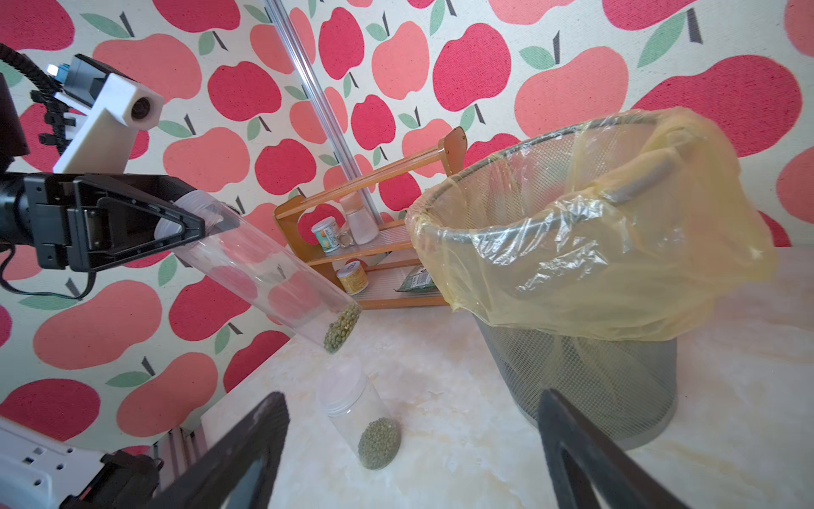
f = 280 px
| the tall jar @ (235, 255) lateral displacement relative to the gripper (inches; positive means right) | -5.6 |
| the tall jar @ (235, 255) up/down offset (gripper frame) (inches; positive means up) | -0.9 |
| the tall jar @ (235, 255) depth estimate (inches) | 9.1 |
